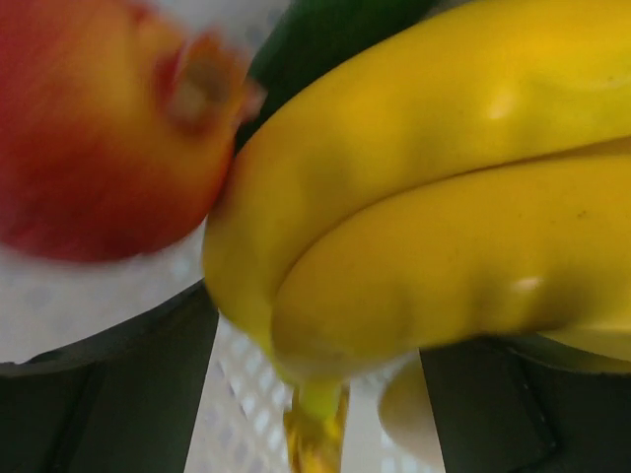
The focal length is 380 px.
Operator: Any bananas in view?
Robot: yes
